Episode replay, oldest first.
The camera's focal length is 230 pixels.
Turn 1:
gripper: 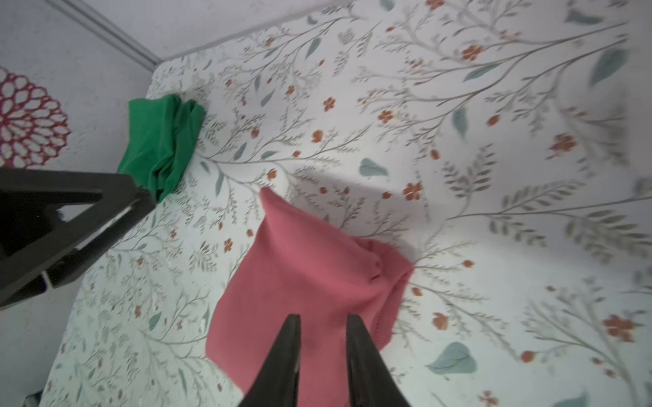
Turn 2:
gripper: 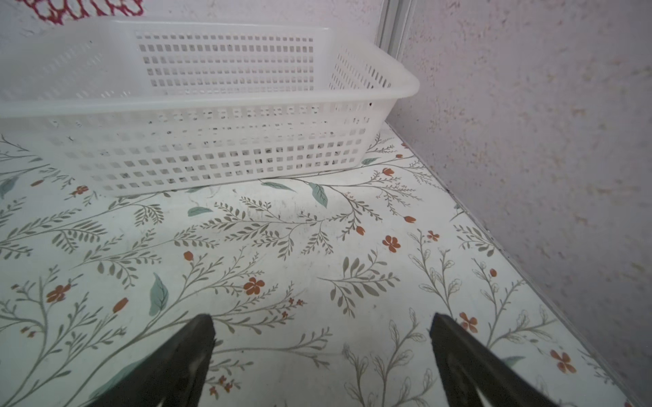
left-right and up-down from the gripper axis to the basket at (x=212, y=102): left 7.4 centimetres, up 7.2 centimetres
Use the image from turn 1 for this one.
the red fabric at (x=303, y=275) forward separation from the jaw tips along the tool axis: 9.1 centimetres
